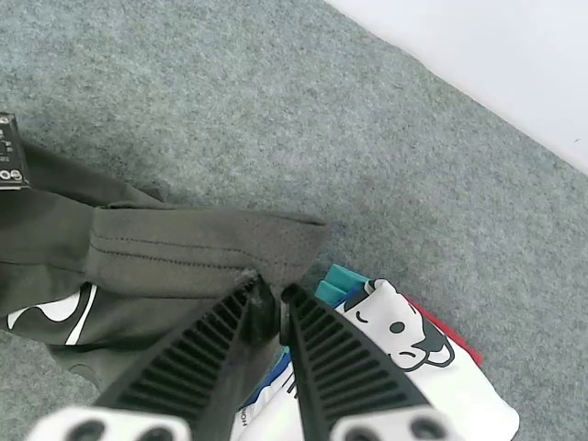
Q1. I'd like the distance from the camera to point [189, 26]. A rough figure will do.
A1. 14 inches

Q2. Say which is more distant from the camera: point [310, 43] or point [76, 22].
A2. Point [310, 43]

Q3. How far is point [355, 378] from me, looking through this camera? A rough figure will do.
A3. 4 inches

Q4. Estimate depth: point [429, 86]. A rough figure will do.
A4. 17 inches

Q5. What's the range from the camera to point [160, 39]? A rough figure will do.
A5. 14 inches

Q6. Let me know whether point [103, 129] is farther from the camera than 5 inches.
A6. Yes

